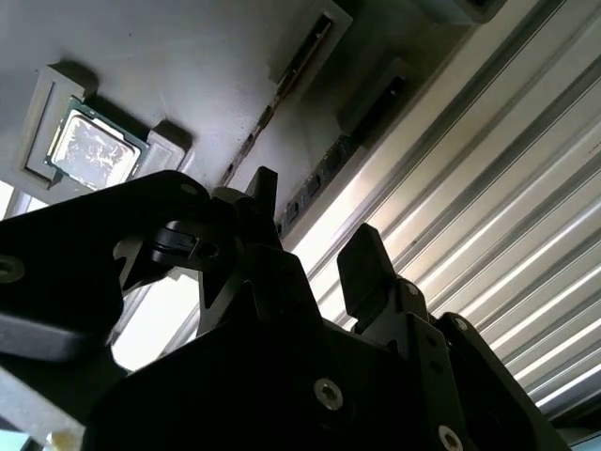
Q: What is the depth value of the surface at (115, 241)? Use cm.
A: ~8.0 cm
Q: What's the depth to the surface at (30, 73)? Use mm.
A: ~161 mm
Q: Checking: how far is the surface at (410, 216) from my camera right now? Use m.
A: ~0.207 m
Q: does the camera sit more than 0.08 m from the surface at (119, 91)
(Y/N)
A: Y
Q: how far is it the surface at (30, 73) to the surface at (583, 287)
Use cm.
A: ~32.2 cm
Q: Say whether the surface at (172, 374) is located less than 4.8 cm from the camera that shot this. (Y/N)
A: N
